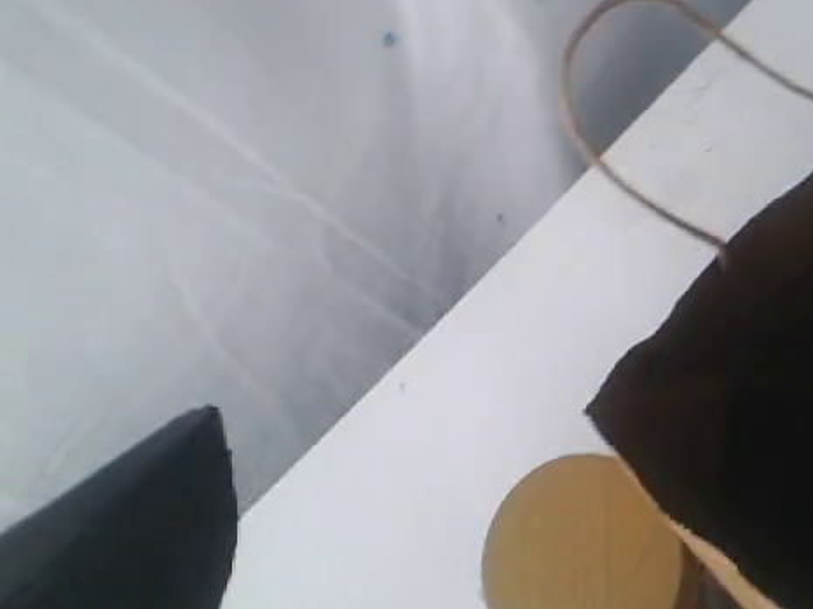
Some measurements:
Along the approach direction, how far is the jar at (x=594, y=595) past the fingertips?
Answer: 19 cm
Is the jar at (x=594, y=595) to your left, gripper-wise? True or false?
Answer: false
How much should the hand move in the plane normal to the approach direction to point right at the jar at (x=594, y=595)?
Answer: right 3 cm, down 20 cm
